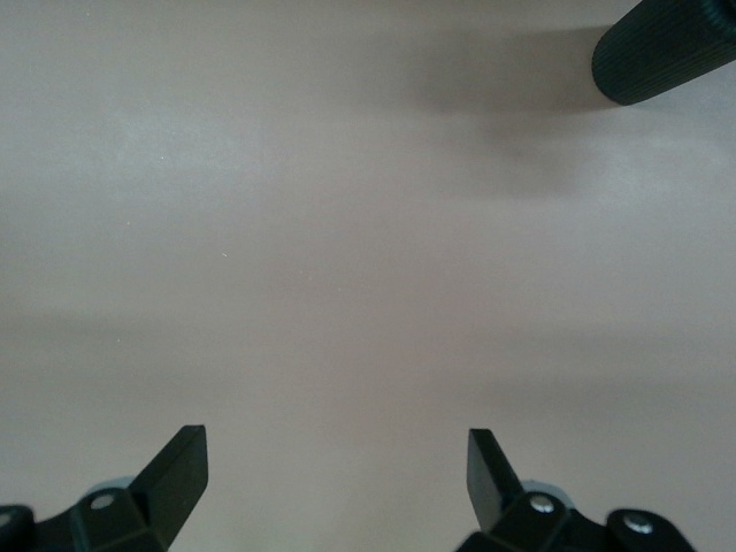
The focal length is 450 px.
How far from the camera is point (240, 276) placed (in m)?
0.58

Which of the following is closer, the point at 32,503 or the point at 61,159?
the point at 61,159

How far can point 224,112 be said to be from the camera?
551 mm

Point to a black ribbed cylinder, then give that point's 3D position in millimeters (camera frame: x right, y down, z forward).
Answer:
[668,48], at (271, -208, 401)

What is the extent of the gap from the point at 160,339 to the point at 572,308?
546mm

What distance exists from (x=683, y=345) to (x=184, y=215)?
26.50 inches

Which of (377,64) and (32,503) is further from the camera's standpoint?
(32,503)

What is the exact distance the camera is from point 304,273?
1.895ft

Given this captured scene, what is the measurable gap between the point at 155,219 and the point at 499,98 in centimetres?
45.9

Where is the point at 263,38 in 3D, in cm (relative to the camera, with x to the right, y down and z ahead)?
(-13.0, -29.2, 53.8)

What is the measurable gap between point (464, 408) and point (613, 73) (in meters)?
0.44

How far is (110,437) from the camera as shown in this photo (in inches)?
24.30

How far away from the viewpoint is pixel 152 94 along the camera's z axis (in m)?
0.55

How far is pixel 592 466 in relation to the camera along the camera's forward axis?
1.989ft

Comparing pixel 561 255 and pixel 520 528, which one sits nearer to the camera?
pixel 520 528

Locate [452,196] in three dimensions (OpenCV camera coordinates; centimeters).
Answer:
(10.3, -10.3, 56.0)

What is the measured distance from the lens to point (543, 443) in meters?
0.60

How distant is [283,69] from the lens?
0.54m
